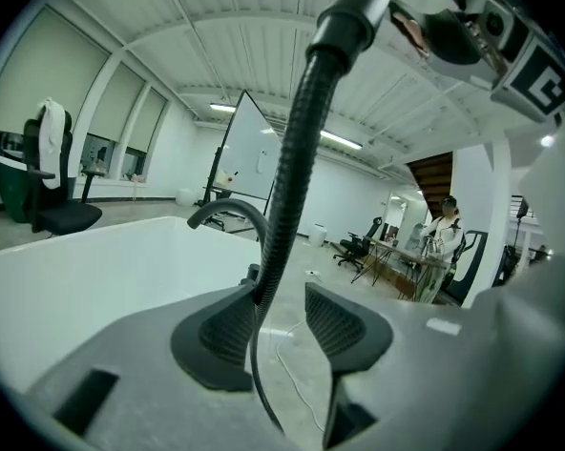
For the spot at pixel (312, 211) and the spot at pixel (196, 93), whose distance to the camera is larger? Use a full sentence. Of the spot at pixel (312, 211) and the spot at pixel (196, 93), the one sitting further away is the spot at pixel (312, 211).
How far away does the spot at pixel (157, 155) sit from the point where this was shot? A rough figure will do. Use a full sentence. Relative to the camera, the spot at pixel (157, 155) sits at a depth of 2.6 meters.
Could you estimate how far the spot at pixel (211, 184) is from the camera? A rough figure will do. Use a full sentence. The spot at pixel (211, 184) has a depth from the camera of 1.0 meters.
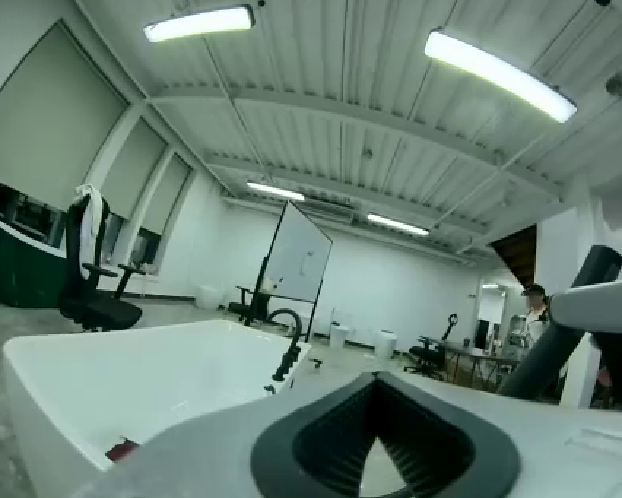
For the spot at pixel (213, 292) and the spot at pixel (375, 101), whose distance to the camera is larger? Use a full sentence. Of the spot at pixel (213, 292) and the spot at pixel (375, 101), the one sitting further away is the spot at pixel (213, 292).
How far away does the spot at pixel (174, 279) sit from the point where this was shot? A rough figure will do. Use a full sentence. Relative to the camera, the spot at pixel (174, 279) sits at a depth of 4.4 meters.
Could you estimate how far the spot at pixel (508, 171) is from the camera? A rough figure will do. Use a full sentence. The spot at pixel (508, 171) has a depth from the camera of 1.7 meters.
